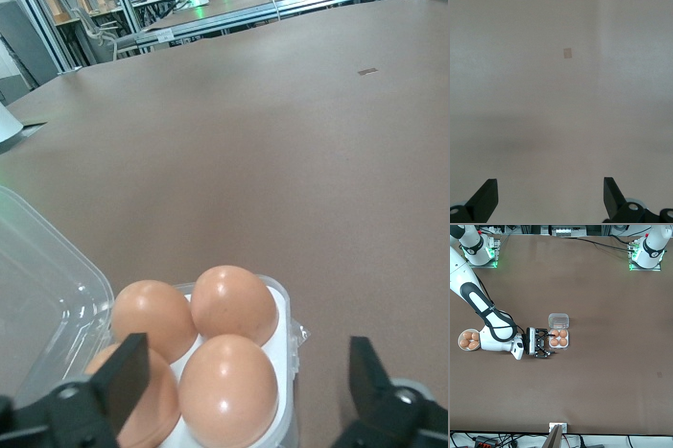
Q: Gripper needs to face the lid @ (25, 274). What's the shift across and up/down?
A: left by 12.2 cm; down by 2.6 cm B: right by 12.2 cm; up by 2.6 cm C: right by 12.2 cm; down by 2.6 cm D: left by 12.2 cm; up by 2.6 cm
A: D
Q: What is the Euclidean distance from the gripper fingertips to the tray @ (291, 344)?
A: 4.0 cm B: 2.2 cm C: 7.5 cm
A: B
Q: Along the gripper's pointing direction, how far is the fingertip plane from the lid @ (25, 274)?
A: 1.7 cm B: 3.6 cm
A: B
